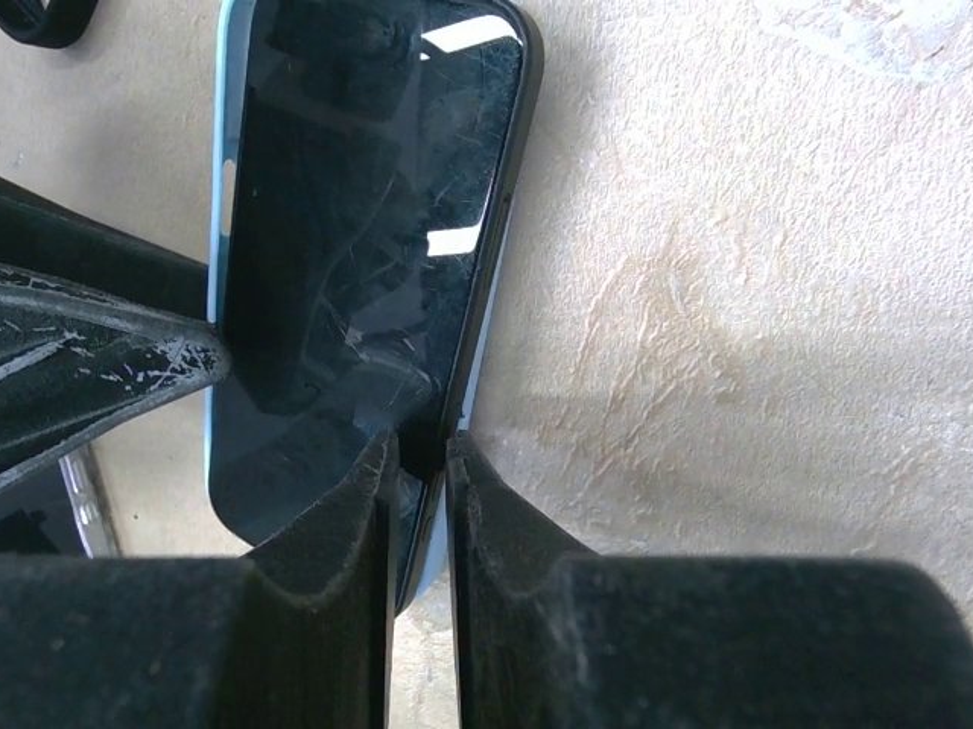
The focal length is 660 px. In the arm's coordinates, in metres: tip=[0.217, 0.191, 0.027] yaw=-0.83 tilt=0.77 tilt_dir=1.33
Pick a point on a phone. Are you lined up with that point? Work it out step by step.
Phone: at (379, 90)
Spot straight below the gripper: (459, 417)
Offset right in the picture ≈ -0.012 m
Offset up in the picture ≈ 0.076 m
Picture right, in the arm's axes = (cos(yaw), sin(yaw)) = (cos(-0.83), sin(-0.83)) = (0.675, -0.738)
Picture up, in the arm's axes = (-sin(yaw), cos(yaw)) = (0.738, 0.675)
Move = offset right × picture right + offset up × picture up = -0.012 × (0.675, -0.738) + 0.076 × (0.738, 0.675) = (0.048, 0.060) m
Target = tip + move = (0.217, 0.191) + (0.048, 0.060) = (0.265, 0.251) m
Length of the move = √(0.048² + 0.060²) = 0.077 m
Lined up (within 0.02 m)? 0.077 ≥ 0.02, so no
